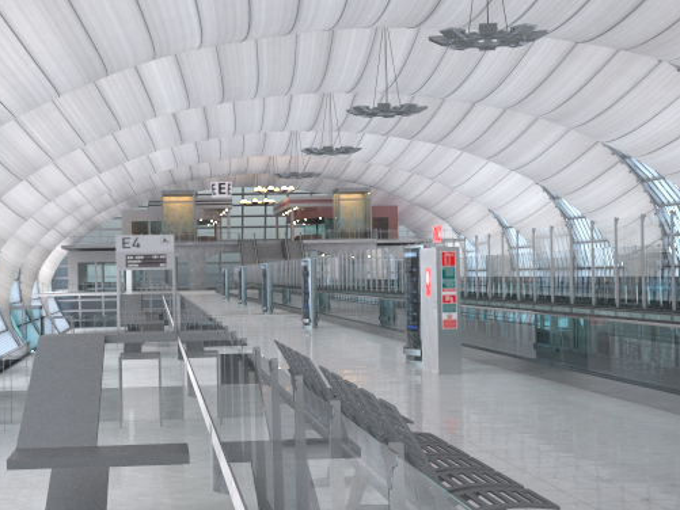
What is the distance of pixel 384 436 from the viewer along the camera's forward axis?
615 cm

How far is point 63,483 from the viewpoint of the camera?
95.7 ft

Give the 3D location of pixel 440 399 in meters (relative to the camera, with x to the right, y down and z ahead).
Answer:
(1.14, 1.66, 13.87)

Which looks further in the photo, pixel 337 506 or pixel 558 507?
pixel 558 507

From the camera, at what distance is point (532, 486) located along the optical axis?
325 inches

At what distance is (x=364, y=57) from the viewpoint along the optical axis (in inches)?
2515

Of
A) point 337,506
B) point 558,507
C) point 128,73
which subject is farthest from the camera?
point 128,73

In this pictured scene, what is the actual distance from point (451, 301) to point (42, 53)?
3057cm

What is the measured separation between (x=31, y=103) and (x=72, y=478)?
72.8 ft

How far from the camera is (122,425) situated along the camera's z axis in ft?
171

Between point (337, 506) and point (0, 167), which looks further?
point (0, 167)

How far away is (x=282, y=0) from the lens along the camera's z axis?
45994 mm

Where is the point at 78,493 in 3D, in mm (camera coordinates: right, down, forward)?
(-6336, 5763, 28768)

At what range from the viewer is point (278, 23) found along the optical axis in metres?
48.4

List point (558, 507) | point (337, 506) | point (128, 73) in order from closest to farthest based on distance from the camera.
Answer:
point (337, 506) → point (558, 507) → point (128, 73)

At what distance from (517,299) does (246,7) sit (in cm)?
2626

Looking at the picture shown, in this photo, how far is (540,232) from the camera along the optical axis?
21459 millimetres

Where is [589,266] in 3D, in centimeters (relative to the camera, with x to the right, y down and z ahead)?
(390, 18, 1912)

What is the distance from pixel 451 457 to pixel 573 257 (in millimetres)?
13735

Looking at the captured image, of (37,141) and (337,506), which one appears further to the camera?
(37,141)

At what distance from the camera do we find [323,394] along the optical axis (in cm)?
854

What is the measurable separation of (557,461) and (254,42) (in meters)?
53.7

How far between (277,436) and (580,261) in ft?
48.2
